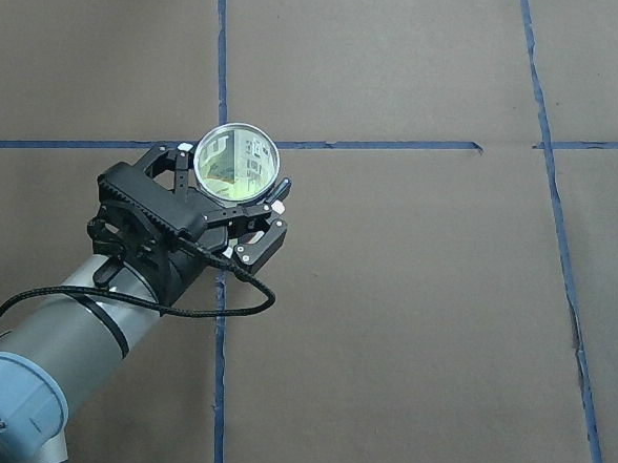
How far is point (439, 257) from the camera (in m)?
0.851
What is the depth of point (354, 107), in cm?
91.7
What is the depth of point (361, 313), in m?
0.823
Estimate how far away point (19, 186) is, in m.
0.878
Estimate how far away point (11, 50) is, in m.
0.942
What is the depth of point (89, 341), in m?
0.531
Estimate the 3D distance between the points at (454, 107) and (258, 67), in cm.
25.2
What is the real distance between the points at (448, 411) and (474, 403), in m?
0.030
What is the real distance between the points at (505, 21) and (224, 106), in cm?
39.0
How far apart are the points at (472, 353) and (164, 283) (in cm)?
40.1
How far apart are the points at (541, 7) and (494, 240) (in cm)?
34.8
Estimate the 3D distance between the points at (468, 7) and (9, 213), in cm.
64.5
